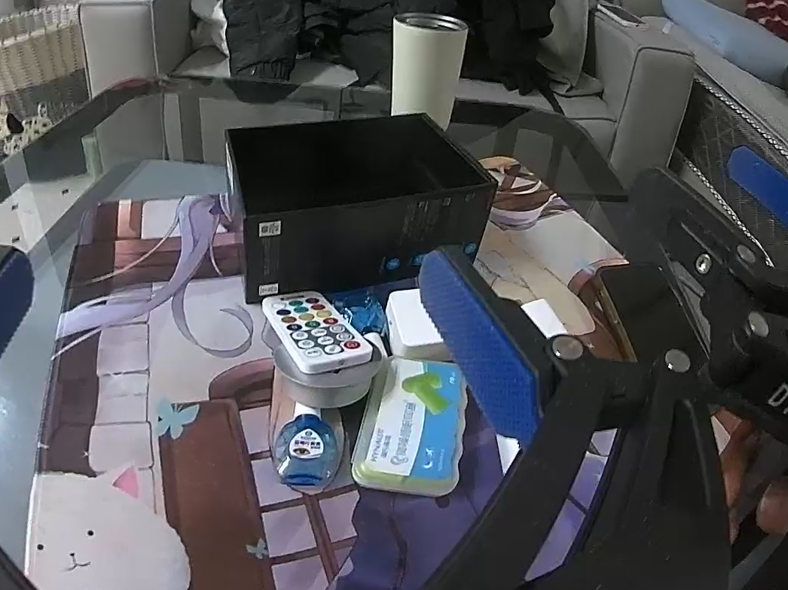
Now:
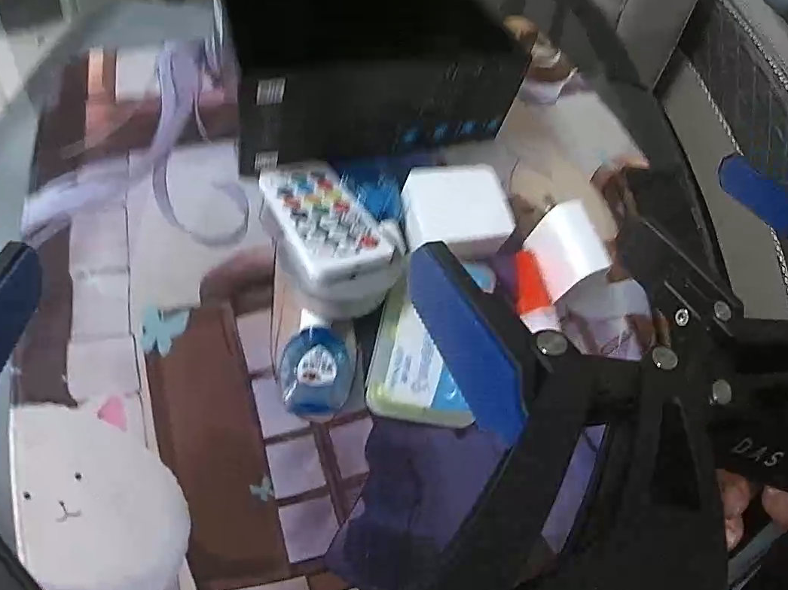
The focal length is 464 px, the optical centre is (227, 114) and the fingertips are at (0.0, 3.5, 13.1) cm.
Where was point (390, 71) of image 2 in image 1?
[369, 208]
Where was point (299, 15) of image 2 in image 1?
[300, 169]
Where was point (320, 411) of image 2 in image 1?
[310, 482]
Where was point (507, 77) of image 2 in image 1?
[475, 205]
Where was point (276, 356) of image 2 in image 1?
[272, 440]
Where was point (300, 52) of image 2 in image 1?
[299, 199]
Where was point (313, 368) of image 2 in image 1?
[303, 445]
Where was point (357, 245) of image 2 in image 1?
[342, 347]
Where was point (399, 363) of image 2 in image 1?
[379, 441]
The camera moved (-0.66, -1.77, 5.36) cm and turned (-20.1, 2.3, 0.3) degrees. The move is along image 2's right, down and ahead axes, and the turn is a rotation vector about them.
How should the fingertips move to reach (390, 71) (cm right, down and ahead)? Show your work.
Same point in image 1: (369, 208)
Lens distortion: small
With the camera's turn undone = (369, 208) rotated by (20.1, -2.3, -0.3) degrees = (348, 43)
Parallax in x = 348 − 390 = -42 px
Pixels from centre = 348 − 227 = 121 px
Depth = (focal length × move right − pixels from centre × move ahead) ÷ parallax = (464 × (-0.66) − 121 × 5.36) ÷ (-42) = (-306.24 − 648.56) ÷ (-42) = -954.8 ÷ (-42) = 22.7 cm
Right of the camera ≈ 8.4 cm
Down from the camera ≈ -2.2 cm
Offset = (right, down, depth) − fingertips = (8.4, -2.2, 22.7) − (0.0, 3.5, 13.1) = (8.4, -5.7, 9.6) cm
Between the fingers? no
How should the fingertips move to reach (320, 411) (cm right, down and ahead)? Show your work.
Same point in image 1: (310, 482)
Lens distortion: too large to triangulate
Depth by eye ≈ 16.0 cm
Right of the camera ≈ 3.8 cm
Down from the camera ≈ 12.2 cm
Offset = (right, down, depth) − fingertips = (3.8, 12.2, 16.0) − (0.0, 3.5, 13.1) = (3.8, 8.7, 2.9) cm
Between the fingers? no
